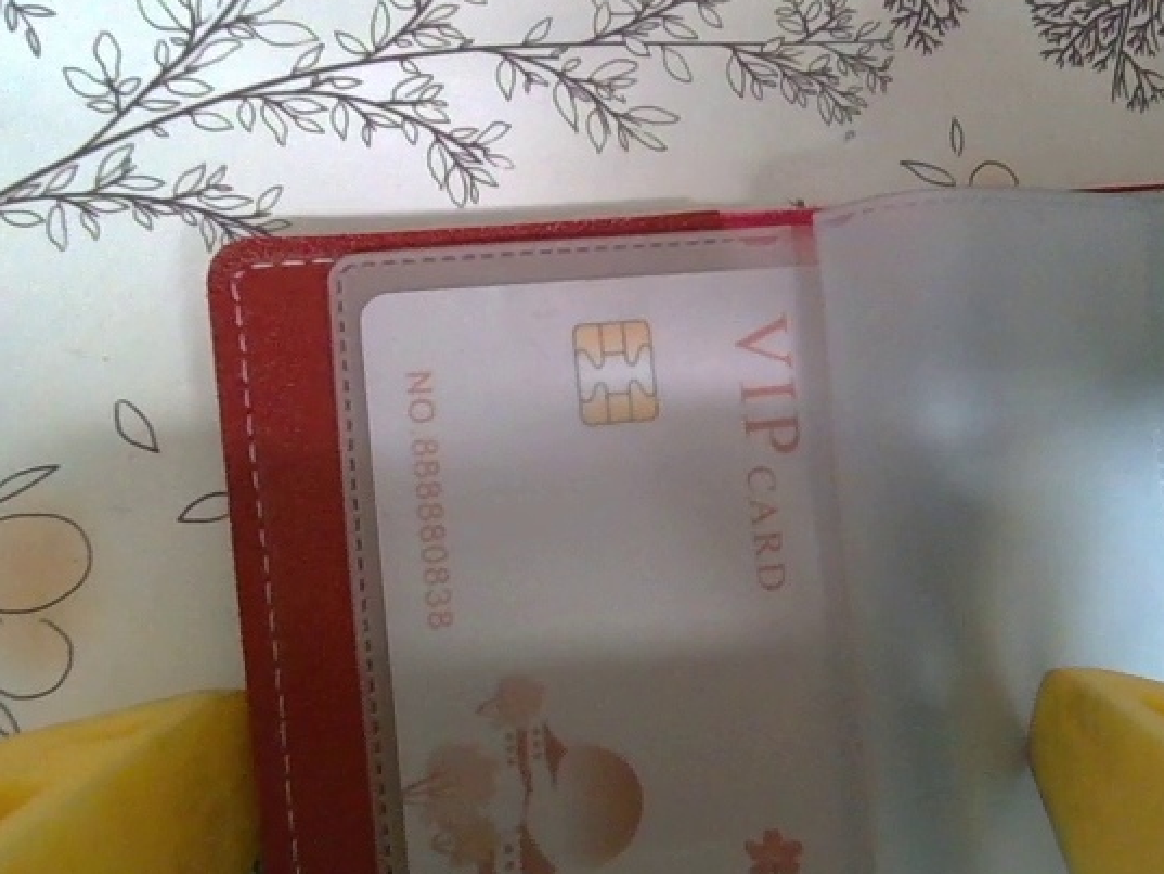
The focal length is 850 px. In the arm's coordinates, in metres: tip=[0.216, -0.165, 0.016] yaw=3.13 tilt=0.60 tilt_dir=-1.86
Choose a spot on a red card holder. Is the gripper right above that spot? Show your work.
Red card holder: at (276, 599)
Where the gripper would land: (643, 711)
Gap right in the image ≈ -0.039 m
Gap up in the image ≈ 0.014 m
Image right, in the arm's axes = (cos(yaw), sin(yaw)) = (cos(3.13), sin(3.13)) = (-1.000, 0.012)
Image up, in the arm's axes = (-sin(yaw), cos(yaw)) = (-0.012, -1.000)
Move = gap right × image right + gap up × image up = -0.039 × (-1.000, 0.012) + 0.014 × (-0.012, -1.000) = (0.039, -0.014) m
Target = tip + move = (0.216, -0.165) + (0.039, -0.014) = (0.255, -0.179) m
Distance to move = √(0.039² + (-0.014)²) = 0.041 m
Lined up (within 0.02 m)? 0.041 ≥ 0.02, so no
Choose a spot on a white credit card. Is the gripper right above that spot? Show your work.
White credit card: at (579, 534)
Where the gripper would land: (643, 711)
Gap right in the image ≈ -0.007 m
Gap up in the image ≈ 0.020 m
Image right, in the arm's axes = (cos(yaw), sin(yaw)) = (cos(3.13), sin(3.13)) = (-1.000, 0.012)
Image up, in the arm's axes = (-sin(yaw), cos(yaw)) = (-0.012, -1.000)
Move = gap right × image right + gap up × image up = -0.007 × (-1.000, 0.012) + 0.020 × (-0.012, -1.000) = (0.007, -0.020) m
Target = tip + move = (0.216, -0.165) + (0.007, -0.020) = (0.223, -0.185) m
Distance to move = √(0.007² + (-0.020)²) = 0.021 m
Lined up (within 0.02 m)? 0.021 ≥ 0.02, so no
